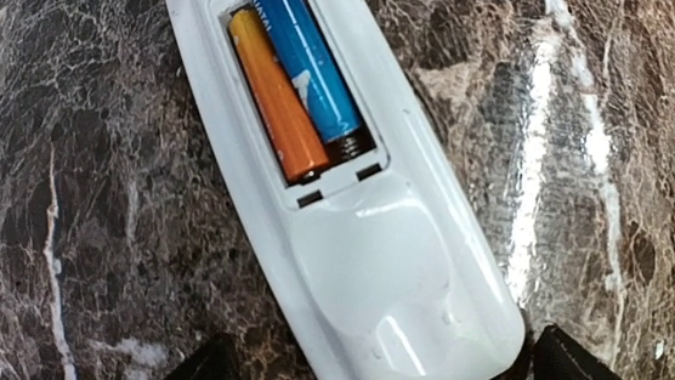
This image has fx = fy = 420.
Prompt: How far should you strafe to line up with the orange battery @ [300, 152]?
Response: Left: 1.9 cm.

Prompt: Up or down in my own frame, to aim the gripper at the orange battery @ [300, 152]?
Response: Up.

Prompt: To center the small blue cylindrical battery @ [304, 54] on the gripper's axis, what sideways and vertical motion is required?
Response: Left: 1.9 cm, then up: 6.7 cm.

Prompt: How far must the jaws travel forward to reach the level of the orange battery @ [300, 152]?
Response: About 1.5 cm.

